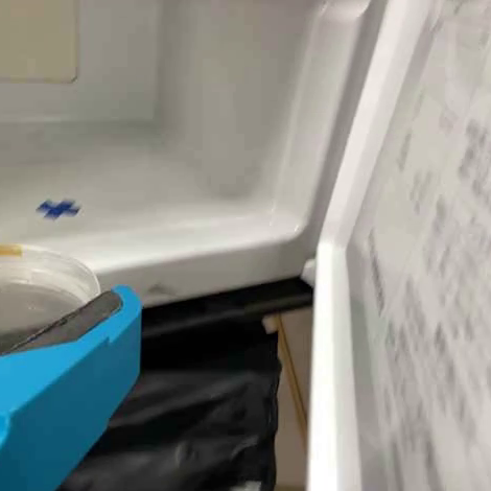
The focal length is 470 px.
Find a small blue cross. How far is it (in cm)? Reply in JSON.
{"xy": [57, 208], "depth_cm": 30.6}
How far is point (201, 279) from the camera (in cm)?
29.1
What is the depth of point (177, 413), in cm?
28.0
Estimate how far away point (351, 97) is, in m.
0.261
